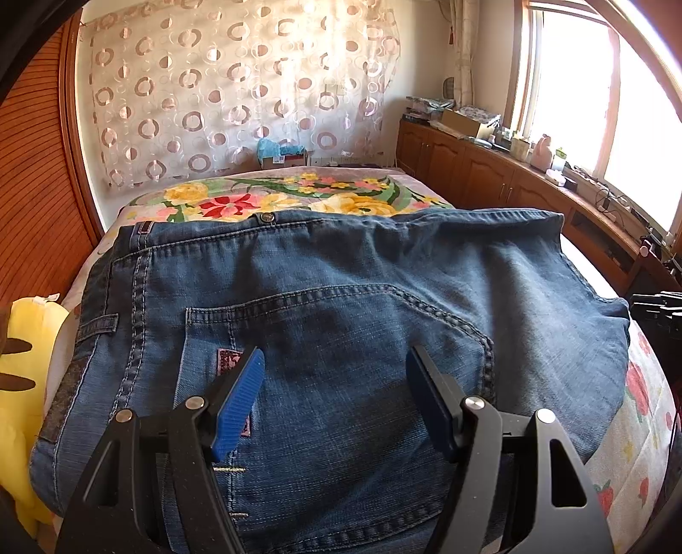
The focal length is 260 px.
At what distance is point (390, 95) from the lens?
1586 millimetres

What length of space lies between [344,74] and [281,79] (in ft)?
1.409

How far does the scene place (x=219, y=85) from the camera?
3.848ft

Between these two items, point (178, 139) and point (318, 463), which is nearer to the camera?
point (318, 463)

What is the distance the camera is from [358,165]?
1.802m

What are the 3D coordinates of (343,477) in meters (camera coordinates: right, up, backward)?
(0.004, -0.079, -0.090)

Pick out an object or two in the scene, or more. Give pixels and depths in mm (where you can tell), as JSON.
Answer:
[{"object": "yellow plush toy", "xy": [25, 362]}, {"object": "floral blanket", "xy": [298, 196], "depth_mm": 940}]

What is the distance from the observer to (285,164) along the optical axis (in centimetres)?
152.7

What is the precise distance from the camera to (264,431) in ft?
0.334

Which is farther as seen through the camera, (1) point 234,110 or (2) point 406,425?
(1) point 234,110

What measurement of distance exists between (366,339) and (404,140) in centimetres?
214.0

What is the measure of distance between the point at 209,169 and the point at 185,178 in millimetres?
180

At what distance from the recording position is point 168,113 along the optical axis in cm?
115.0

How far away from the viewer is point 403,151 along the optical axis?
186.7 cm

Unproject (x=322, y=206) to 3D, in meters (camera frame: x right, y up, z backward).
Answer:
(-0.041, 0.281, -0.883)

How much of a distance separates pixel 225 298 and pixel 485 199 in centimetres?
162.3

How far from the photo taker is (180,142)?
1324 millimetres
